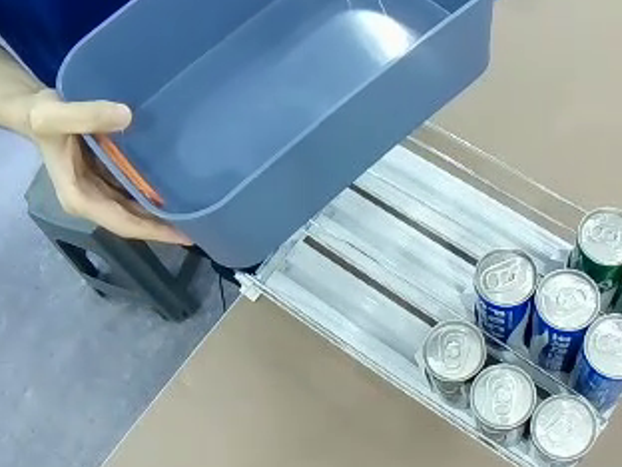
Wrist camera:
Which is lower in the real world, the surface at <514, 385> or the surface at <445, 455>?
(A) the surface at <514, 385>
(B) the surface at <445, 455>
B

